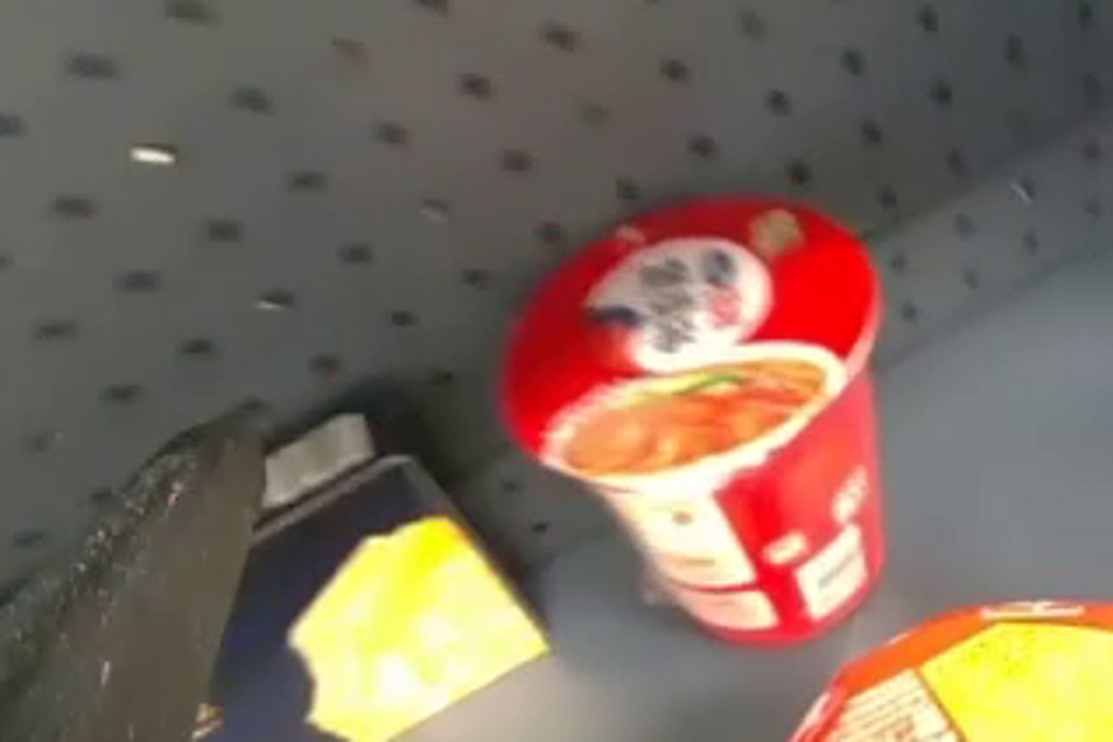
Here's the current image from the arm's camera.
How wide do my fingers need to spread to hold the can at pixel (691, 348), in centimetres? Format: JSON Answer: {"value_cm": 9.3}
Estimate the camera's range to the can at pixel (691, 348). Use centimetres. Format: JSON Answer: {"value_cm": 30.1}
